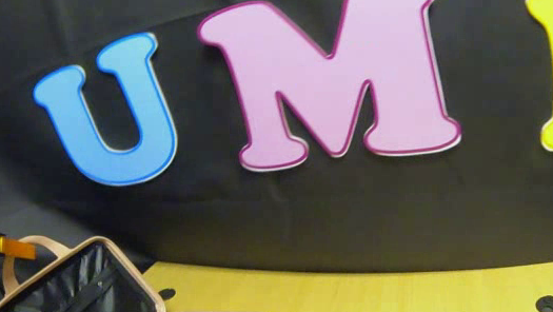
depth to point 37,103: 61 cm
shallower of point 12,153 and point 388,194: point 388,194
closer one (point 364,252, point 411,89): point 411,89
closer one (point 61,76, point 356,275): point 61,76
